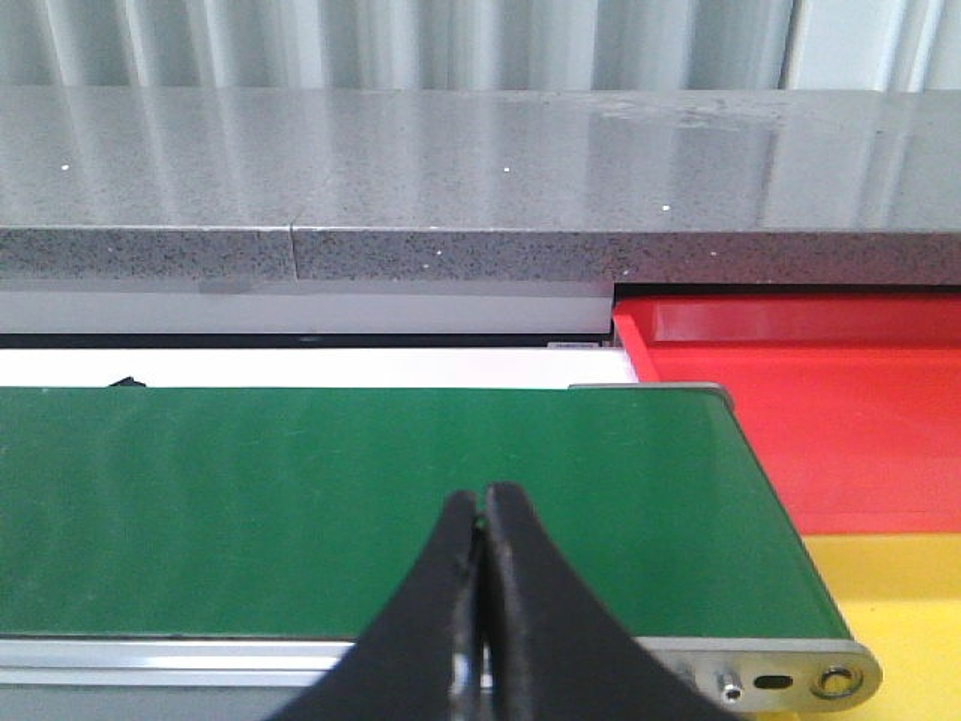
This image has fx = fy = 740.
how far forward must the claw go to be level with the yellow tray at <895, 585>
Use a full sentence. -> The remaining forward travel before the fingers are even with the yellow tray at <895, 585> is 17.6 cm.
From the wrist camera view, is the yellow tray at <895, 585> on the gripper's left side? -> no
